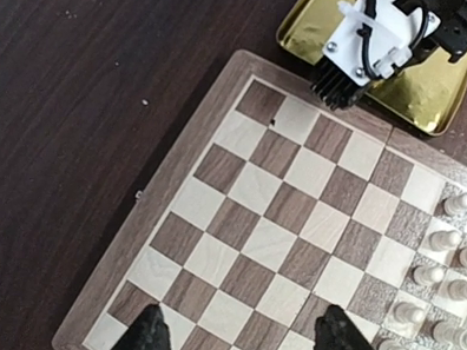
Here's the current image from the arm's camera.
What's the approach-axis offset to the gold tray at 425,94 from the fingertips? About 25.2 centimeters
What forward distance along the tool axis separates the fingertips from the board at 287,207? About 16.7 centimeters
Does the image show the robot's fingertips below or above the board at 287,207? Below
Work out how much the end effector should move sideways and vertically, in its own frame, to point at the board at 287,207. Right 3.2 centimeters / down 8.8 centimeters
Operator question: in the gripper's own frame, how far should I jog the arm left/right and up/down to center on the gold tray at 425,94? Right 16.5 centimeters / down 3.1 centimeters
